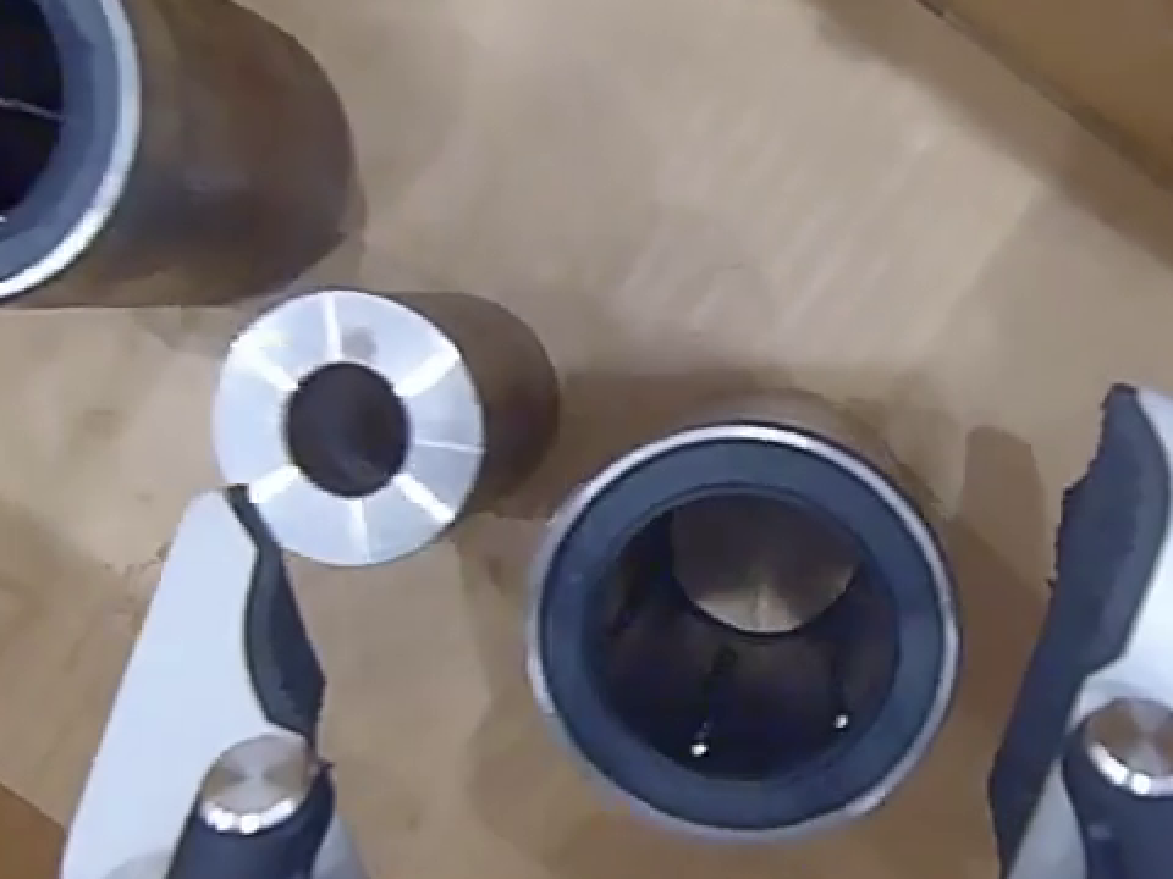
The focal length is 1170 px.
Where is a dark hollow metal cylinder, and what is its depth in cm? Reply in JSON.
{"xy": [739, 606], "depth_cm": 20.4}
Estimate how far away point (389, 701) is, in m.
0.213
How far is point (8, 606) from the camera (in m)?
0.216
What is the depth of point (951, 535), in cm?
20.1
